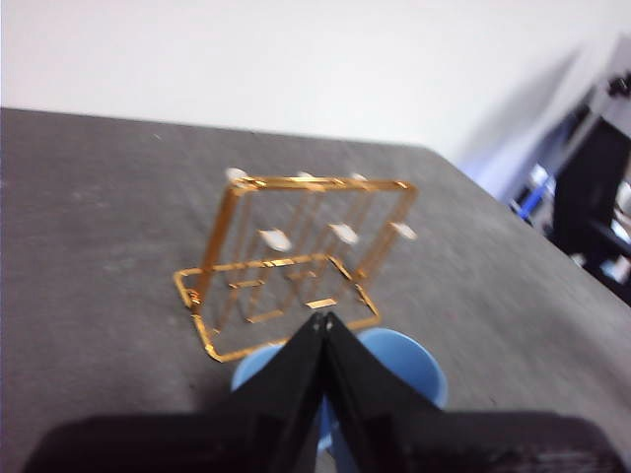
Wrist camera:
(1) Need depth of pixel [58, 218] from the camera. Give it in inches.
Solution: 20.0
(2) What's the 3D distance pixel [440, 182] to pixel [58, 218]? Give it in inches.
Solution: 30.3
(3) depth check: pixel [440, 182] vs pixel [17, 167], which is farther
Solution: pixel [440, 182]
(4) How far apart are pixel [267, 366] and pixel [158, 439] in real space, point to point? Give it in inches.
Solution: 1.7
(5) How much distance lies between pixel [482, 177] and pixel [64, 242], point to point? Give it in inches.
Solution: 50.9
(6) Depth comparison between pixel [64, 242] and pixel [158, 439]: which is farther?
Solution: pixel [64, 242]
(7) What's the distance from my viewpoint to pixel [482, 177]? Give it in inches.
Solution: 58.1
